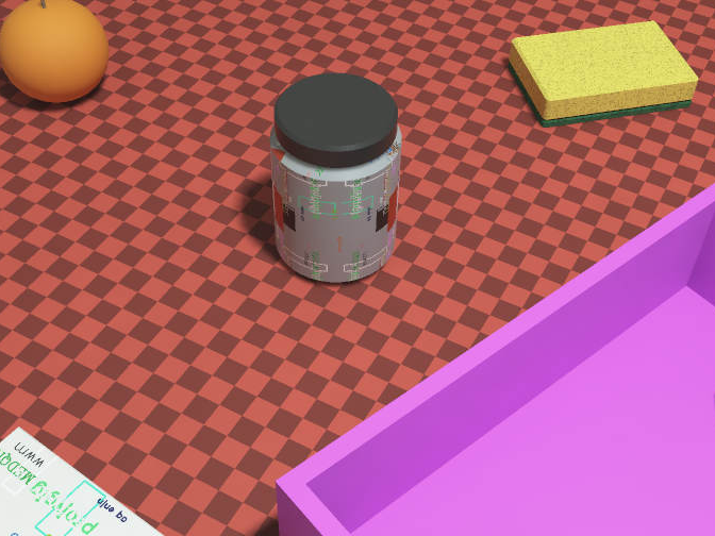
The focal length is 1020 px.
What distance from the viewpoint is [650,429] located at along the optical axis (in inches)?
20.91

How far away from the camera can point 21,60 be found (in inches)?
26.22

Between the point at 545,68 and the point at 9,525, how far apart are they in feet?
1.54

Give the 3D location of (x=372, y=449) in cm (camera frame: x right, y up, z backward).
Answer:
(0.7, -8.0, -44.7)

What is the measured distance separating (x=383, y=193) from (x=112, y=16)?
33.9 centimetres

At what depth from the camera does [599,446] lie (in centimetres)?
52.3

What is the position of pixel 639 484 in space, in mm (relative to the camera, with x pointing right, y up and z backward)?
(142, -109, -508)

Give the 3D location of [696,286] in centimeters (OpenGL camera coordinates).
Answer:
(19.9, -1.1, -59.5)

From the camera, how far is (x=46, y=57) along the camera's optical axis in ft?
2.18

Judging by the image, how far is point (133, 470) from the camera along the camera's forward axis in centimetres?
51.3

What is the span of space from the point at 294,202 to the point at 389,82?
0.21 meters

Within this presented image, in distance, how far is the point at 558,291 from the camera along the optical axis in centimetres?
49.9

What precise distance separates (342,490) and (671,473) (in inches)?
6.97

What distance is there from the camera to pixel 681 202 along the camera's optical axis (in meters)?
0.65

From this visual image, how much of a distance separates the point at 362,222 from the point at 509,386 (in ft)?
0.41

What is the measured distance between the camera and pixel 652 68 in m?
0.71

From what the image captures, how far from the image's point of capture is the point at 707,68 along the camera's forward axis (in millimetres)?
755
